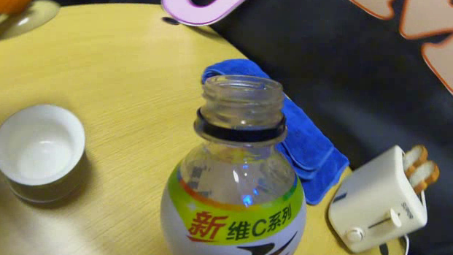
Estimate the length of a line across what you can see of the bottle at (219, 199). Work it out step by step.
True size ≈ 5.6 cm
Endpoints: (161, 211), (300, 183)
Apparent size = sqrt((300 - 161)^2 + (211 - 183)^2) = 142 px
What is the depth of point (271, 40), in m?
0.541
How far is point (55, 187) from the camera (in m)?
0.178
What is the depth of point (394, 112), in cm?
43.7
